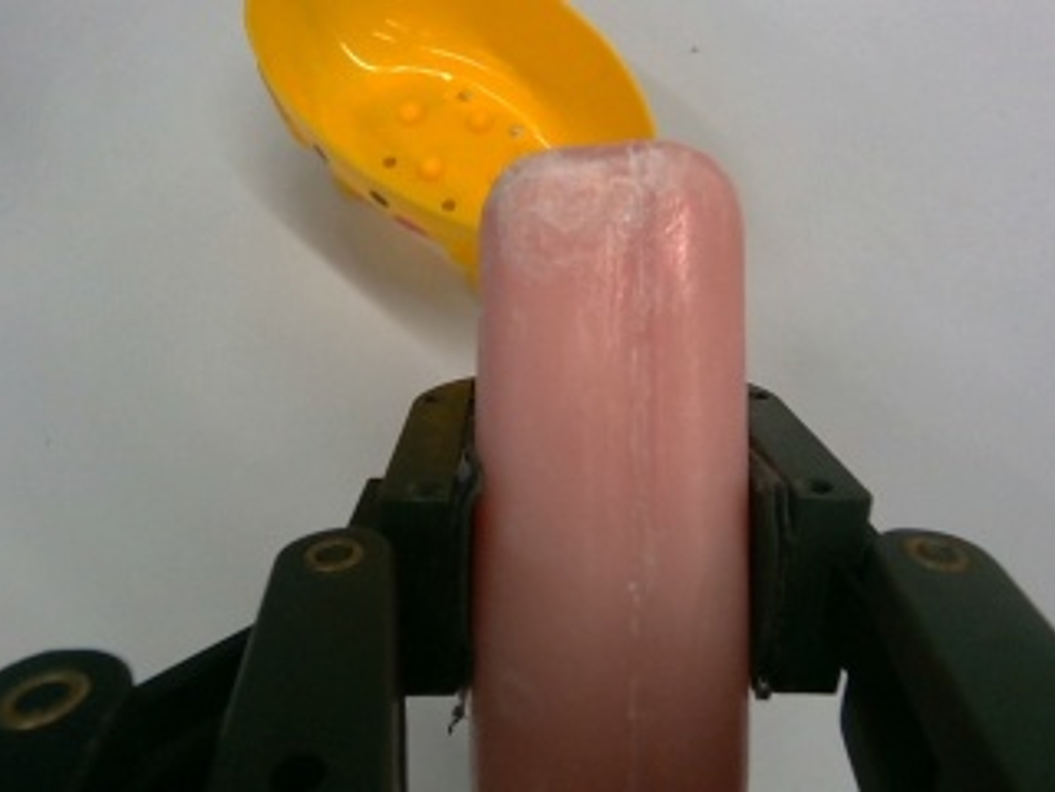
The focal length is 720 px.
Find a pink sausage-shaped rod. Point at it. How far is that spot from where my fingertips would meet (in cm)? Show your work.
Where the fingertips would meet: at (586, 437), depth ≈ 11.2 cm
Pink sausage-shaped rod: at (611, 565), depth ≈ 7.4 cm
Forward = object depth − fingertip depth = 7.4 − 11.2 = -3.8 cm
Right of the fingertips ≈ 0.0 cm
Down from the fingertips ≈ 1.1 cm
Distance = √(forward² + right² + down²) = √((-3.8)² + 0.0² + 1.1²) = 4.0 cm
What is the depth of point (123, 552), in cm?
20.3
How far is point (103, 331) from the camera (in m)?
0.224
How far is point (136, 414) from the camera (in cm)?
21.6
